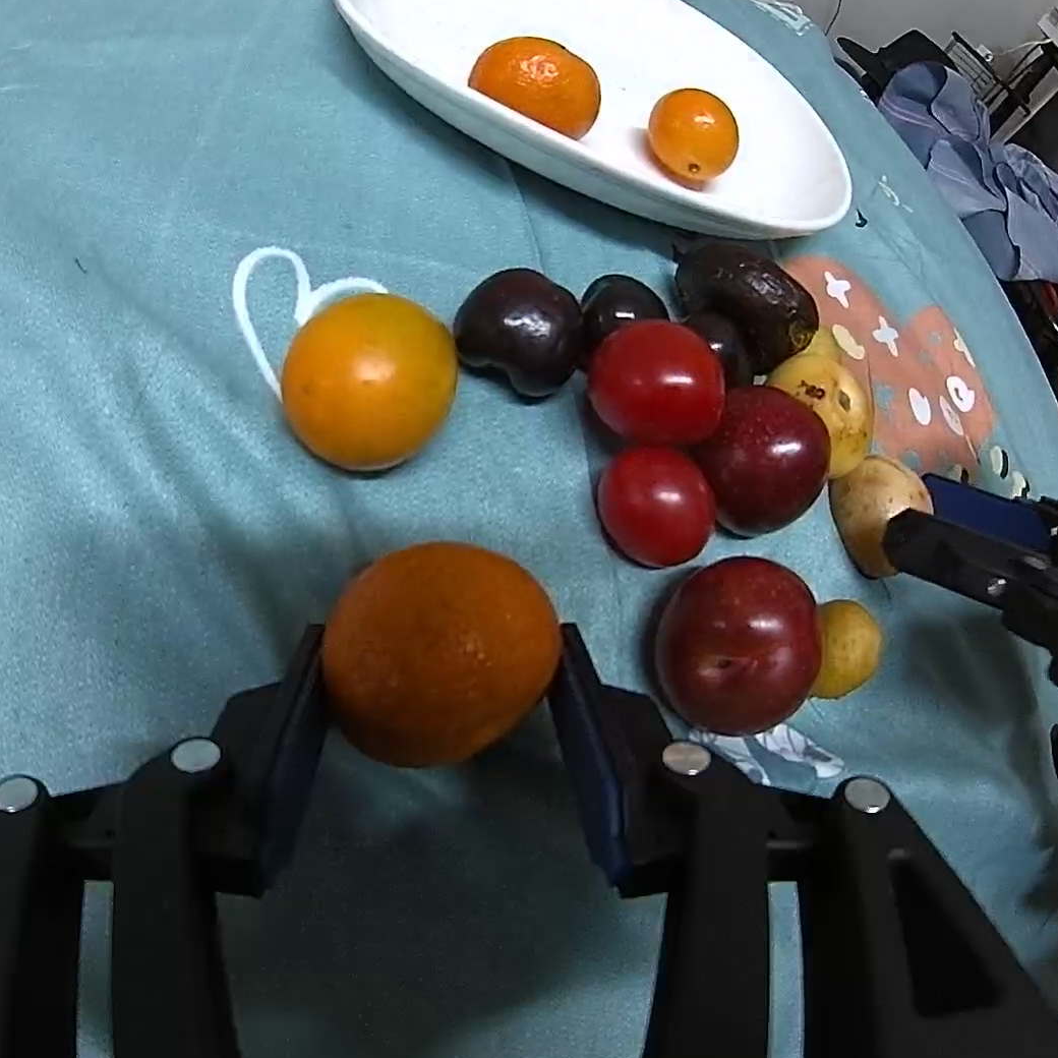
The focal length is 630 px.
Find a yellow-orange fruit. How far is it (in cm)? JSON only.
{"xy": [368, 379], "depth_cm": 12.0}
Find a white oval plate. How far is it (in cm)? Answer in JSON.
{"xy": [796, 191], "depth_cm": 23.1}
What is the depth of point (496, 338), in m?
0.146
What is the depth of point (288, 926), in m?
0.097
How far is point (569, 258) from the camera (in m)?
0.187
